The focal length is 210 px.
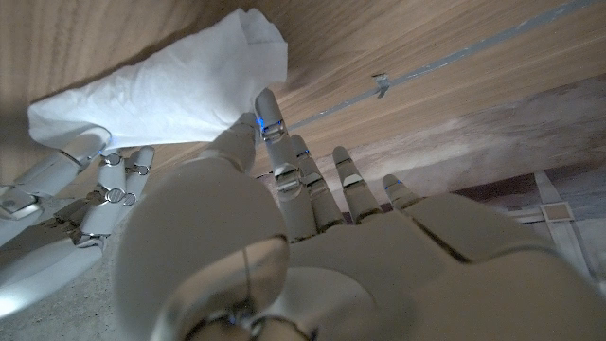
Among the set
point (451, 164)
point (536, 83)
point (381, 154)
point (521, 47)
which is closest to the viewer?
point (521, 47)

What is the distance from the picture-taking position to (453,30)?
164 millimetres

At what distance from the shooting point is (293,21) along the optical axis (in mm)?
132

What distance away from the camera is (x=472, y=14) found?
15.2 cm

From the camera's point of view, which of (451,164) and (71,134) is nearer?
(71,134)

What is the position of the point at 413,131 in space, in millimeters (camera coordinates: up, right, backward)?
(90, 250, -457)

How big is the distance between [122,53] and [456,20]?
232mm

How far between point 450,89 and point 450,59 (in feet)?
0.292

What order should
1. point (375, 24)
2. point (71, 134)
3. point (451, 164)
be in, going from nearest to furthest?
point (375, 24), point (71, 134), point (451, 164)

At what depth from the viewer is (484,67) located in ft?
0.762

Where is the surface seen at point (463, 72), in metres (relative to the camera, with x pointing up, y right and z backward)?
(0.107, 0.185, -0.236)

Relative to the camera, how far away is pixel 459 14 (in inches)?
5.89

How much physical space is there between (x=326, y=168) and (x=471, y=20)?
1.438 ft

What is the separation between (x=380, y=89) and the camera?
237mm

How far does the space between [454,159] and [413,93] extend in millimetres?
219

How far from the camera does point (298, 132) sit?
1.130 ft

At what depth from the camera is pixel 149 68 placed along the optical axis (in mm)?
138

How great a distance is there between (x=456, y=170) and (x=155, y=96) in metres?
0.482

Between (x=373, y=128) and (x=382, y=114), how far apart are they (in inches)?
2.60

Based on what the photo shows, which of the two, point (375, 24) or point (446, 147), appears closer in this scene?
point (375, 24)

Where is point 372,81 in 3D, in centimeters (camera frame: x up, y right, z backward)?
(9.2, 7.9, -22.3)

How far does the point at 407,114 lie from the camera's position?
1.139ft

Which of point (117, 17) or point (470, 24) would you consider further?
point (470, 24)
